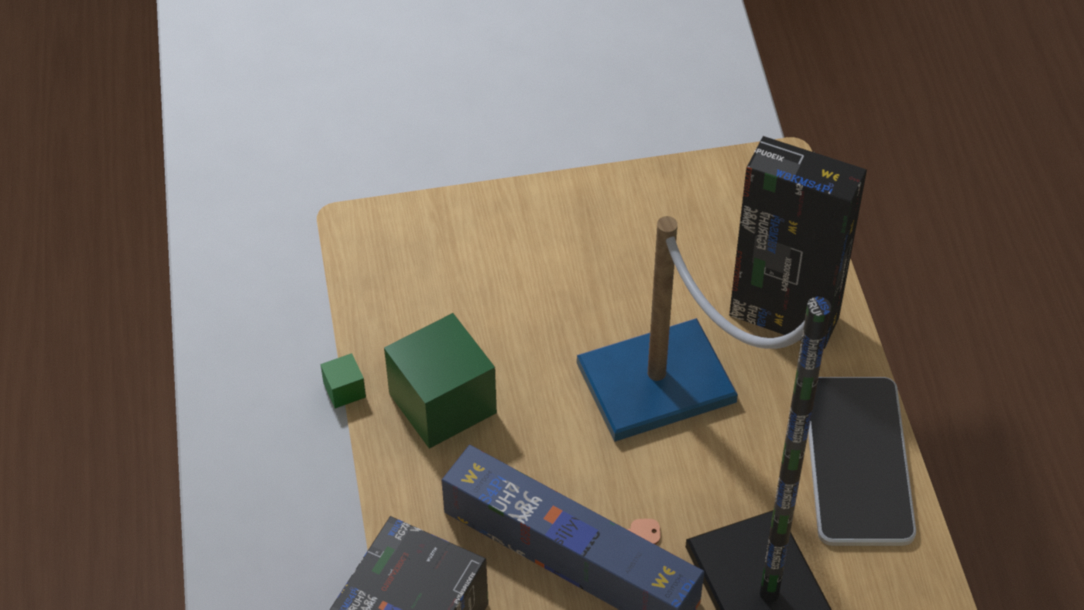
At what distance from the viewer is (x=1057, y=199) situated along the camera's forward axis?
2.752m

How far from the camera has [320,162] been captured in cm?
170.9

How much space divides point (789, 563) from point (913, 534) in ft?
0.321

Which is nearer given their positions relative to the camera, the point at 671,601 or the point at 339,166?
the point at 671,601

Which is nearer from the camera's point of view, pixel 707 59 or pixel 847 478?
pixel 847 478

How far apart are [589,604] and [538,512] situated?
0.077 m

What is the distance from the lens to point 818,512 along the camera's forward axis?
1484mm

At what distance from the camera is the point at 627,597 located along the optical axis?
1422mm

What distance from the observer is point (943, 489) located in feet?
8.095

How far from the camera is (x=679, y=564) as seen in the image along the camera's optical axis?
55.63 inches

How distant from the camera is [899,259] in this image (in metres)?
2.688

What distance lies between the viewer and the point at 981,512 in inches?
96.33

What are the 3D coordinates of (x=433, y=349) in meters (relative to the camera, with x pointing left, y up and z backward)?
(0.082, -0.033, -1.510)

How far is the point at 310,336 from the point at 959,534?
1109 mm

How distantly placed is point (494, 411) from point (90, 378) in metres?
1.164

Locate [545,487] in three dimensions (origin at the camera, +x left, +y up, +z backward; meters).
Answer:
(-0.003, -0.132, -1.453)

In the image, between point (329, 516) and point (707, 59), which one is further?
point (707, 59)
